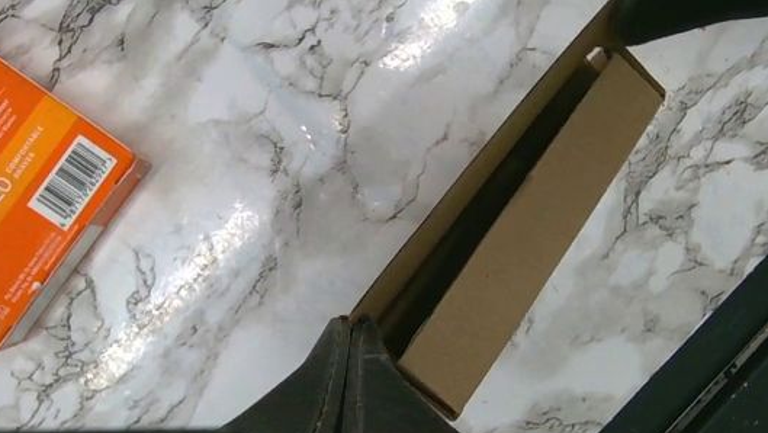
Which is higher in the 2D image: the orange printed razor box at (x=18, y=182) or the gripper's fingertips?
In the 2D image, the orange printed razor box at (x=18, y=182) appears higher than the gripper's fingertips.
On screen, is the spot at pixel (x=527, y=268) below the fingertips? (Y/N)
N.
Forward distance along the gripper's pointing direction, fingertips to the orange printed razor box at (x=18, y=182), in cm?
Close to 8.6 cm.
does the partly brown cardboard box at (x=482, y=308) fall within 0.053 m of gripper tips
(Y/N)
Y
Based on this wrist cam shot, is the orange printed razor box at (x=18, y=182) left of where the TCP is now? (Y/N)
Y
